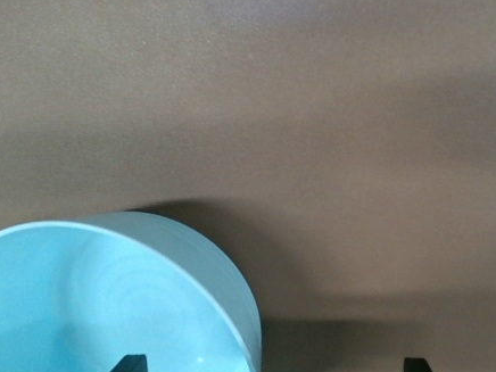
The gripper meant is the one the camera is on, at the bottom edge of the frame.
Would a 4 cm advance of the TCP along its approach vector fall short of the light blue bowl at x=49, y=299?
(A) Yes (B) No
B
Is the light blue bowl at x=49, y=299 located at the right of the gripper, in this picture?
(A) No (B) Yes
A
